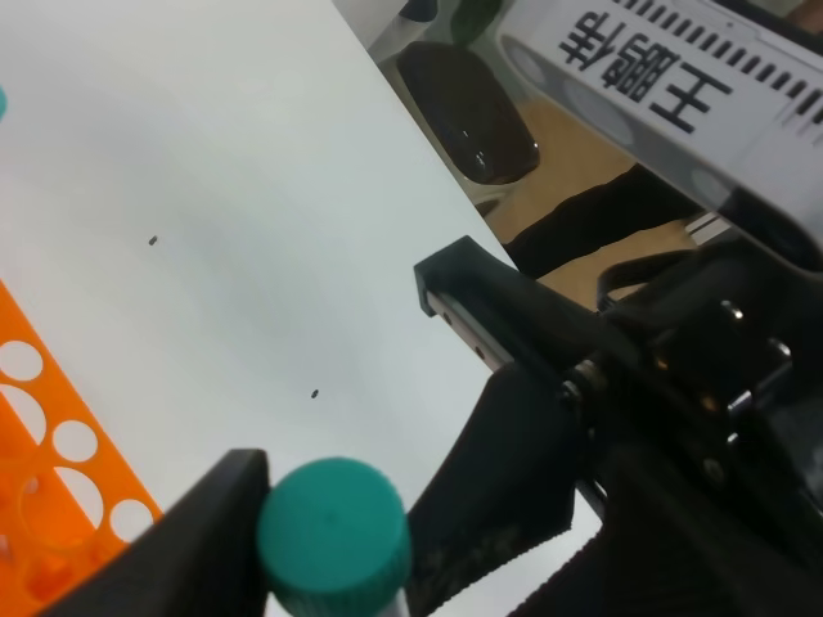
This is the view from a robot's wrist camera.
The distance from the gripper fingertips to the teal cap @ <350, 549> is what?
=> 2.6 cm
